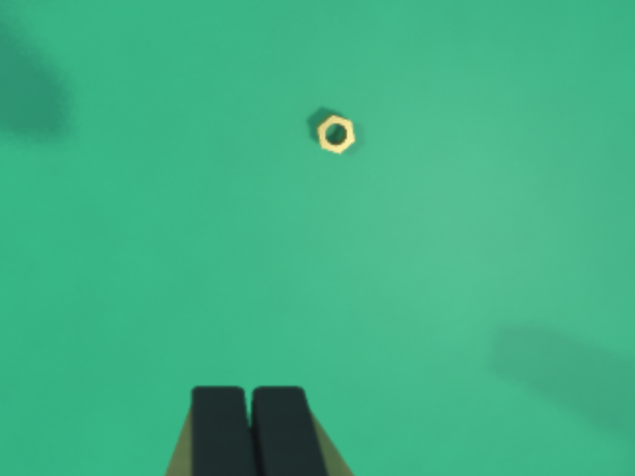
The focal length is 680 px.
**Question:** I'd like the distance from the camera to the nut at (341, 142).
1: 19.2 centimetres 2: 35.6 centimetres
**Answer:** 1: 19.2 centimetres

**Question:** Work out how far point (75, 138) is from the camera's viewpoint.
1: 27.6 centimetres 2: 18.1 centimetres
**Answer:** 2: 18.1 centimetres

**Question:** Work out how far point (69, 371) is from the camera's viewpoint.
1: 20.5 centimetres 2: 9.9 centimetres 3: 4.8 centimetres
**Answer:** 1: 20.5 centimetres

